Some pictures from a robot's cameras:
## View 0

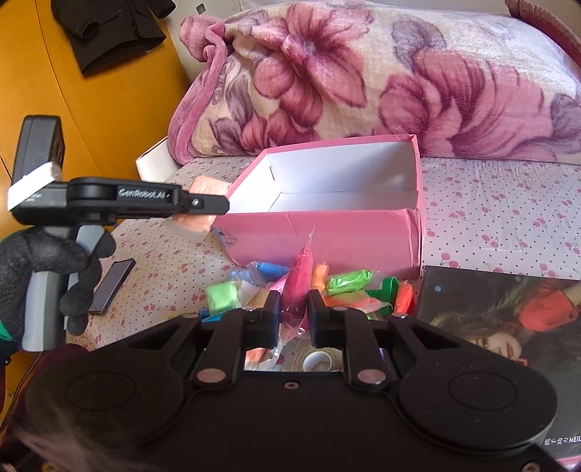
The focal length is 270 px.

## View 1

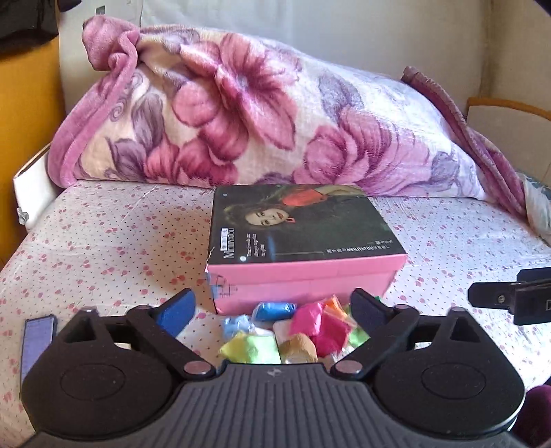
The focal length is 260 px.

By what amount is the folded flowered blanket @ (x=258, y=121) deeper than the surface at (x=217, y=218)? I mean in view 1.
approx. 18.2 centimetres
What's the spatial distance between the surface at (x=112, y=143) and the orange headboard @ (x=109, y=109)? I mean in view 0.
approx. 18.5 centimetres
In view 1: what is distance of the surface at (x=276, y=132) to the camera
approx. 57.9 centimetres
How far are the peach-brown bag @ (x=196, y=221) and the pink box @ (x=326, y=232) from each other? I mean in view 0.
approx. 14.7 centimetres
